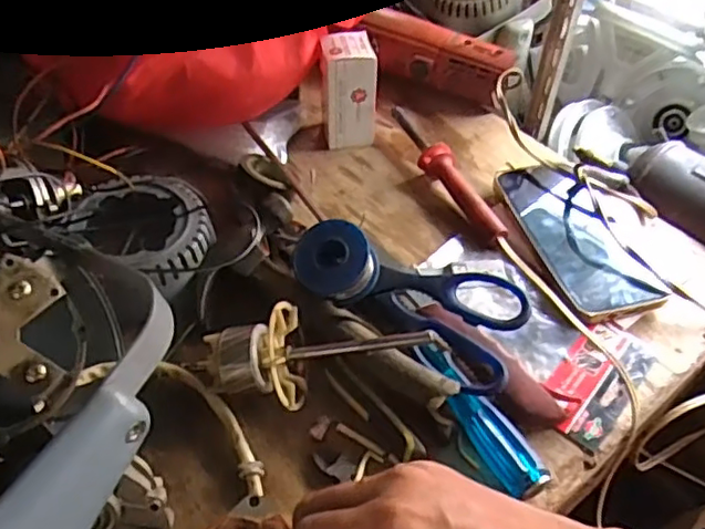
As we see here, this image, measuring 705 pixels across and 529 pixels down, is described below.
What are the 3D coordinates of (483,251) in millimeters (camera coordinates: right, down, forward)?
(106, -10, 547)

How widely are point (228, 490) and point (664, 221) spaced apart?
16.26 inches

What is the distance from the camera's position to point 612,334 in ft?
1.611

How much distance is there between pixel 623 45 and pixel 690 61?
78 mm

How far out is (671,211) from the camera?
1.920ft

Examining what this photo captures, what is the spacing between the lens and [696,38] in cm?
73.7

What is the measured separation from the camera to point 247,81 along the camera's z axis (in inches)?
21.32

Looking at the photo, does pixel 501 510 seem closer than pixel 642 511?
Yes

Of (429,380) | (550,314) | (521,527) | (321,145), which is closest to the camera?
(521,527)

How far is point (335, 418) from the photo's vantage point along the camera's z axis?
441mm

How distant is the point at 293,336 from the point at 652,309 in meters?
0.267

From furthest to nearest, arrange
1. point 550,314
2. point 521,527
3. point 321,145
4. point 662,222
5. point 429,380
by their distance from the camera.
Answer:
point 321,145 → point 662,222 → point 550,314 → point 429,380 → point 521,527

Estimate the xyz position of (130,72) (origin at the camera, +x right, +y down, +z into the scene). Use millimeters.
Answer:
(-162, -140, 489)

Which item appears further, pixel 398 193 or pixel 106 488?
pixel 398 193

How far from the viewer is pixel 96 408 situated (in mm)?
298

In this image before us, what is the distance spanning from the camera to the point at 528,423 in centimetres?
43.6

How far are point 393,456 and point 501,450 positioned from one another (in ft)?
0.220

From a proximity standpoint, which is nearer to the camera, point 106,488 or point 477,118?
point 106,488

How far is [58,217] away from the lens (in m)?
0.486

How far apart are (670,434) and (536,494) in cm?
26.1

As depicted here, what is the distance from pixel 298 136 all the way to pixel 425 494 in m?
0.419

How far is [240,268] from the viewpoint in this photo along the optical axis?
1.579 ft

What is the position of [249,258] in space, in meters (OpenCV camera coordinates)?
(-0.074, -0.004, 0.486)
